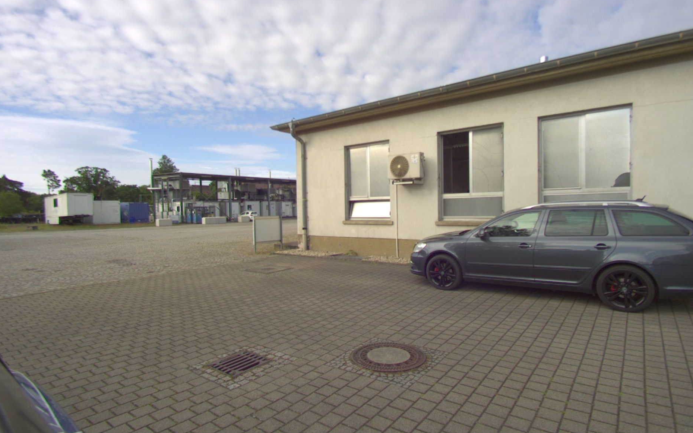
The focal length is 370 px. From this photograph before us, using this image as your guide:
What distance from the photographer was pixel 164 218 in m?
53.6

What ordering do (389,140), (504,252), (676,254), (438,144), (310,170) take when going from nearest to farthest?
(676,254) < (504,252) < (438,144) < (389,140) < (310,170)

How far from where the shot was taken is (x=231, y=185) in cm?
6229

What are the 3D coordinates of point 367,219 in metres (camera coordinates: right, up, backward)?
(0.61, -0.08, -11.15)

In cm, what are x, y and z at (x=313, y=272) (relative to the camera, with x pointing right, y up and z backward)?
(-76, -128, -866)

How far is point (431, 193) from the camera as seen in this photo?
31.8 ft

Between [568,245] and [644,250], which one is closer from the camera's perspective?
[644,250]

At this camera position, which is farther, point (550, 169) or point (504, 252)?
point (550, 169)

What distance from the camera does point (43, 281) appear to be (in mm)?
8528

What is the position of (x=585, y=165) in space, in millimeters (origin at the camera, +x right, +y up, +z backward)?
(4944, 1025, -7791)

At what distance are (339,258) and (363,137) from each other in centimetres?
352

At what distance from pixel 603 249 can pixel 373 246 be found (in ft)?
20.7

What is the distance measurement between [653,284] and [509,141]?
442 centimetres

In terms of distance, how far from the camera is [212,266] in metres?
10.0

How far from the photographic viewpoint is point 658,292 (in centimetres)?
489

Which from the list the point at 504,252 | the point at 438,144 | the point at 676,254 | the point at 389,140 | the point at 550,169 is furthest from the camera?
the point at 389,140

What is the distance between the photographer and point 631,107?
7.29 metres

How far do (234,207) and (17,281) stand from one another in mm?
52485

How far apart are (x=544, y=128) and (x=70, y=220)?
167ft

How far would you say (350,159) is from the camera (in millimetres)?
11360

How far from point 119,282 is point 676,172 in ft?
36.4

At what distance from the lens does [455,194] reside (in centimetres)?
948
